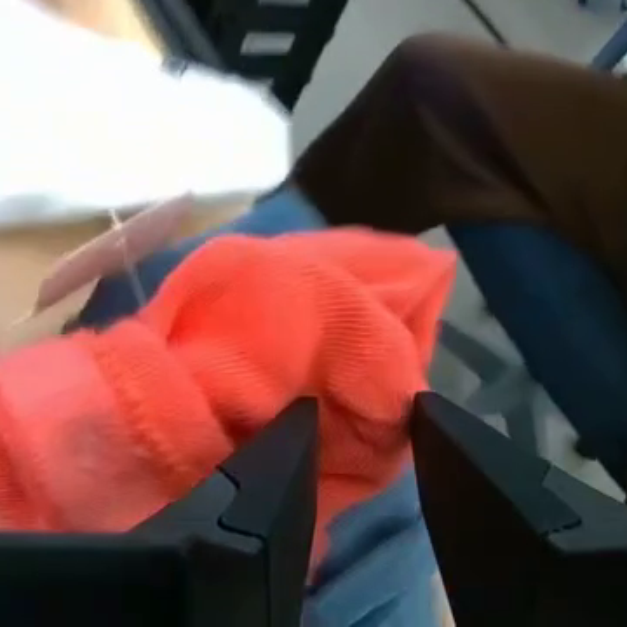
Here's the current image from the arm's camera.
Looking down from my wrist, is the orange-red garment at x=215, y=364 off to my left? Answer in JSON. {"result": true}
